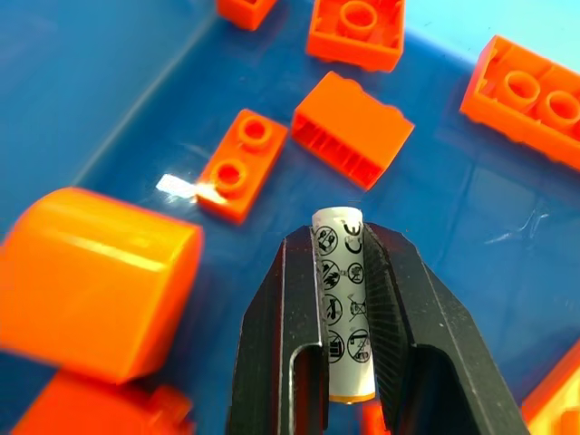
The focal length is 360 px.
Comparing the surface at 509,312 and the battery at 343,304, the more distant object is the surface at 509,312.
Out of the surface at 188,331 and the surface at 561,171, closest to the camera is the surface at 188,331.
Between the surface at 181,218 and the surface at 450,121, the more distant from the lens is the surface at 450,121.
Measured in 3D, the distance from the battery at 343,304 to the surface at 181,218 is 2.2 inches.
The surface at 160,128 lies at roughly 4.7 inches from the camera.
